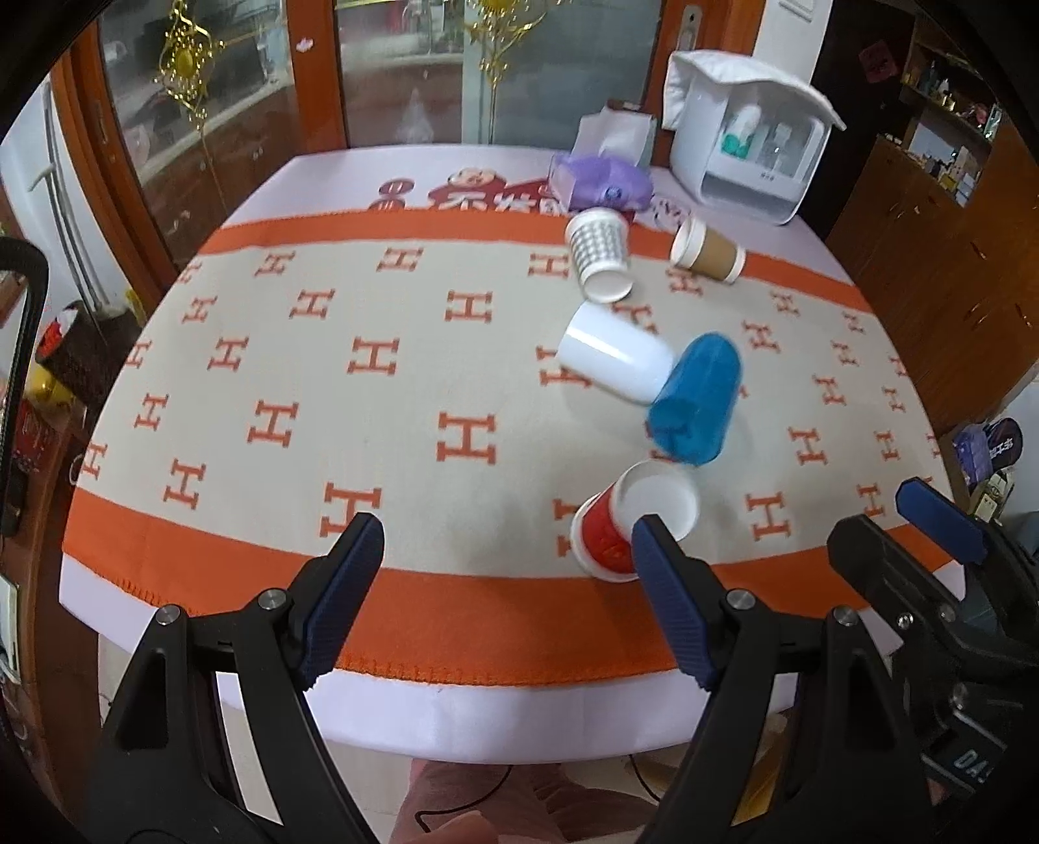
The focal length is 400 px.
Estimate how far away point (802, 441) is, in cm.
35.7
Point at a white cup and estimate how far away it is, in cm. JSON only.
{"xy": [608, 350], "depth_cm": 33.1}
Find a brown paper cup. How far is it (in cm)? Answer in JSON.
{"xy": [701, 250], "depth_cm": 44.8}
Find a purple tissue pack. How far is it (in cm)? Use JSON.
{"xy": [582, 183], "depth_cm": 51.8}
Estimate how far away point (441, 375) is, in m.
0.366
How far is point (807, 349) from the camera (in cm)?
44.0
